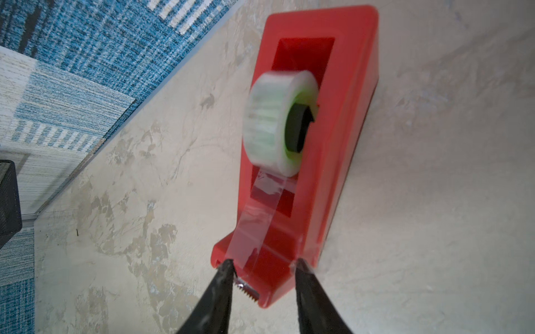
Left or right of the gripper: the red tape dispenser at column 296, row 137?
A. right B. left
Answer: A
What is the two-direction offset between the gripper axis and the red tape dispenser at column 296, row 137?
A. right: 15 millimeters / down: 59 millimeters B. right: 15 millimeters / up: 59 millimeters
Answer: B
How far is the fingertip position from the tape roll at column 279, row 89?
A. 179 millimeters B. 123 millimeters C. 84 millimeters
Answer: C
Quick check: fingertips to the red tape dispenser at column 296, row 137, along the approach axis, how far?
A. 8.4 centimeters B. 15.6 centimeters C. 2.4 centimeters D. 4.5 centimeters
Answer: C
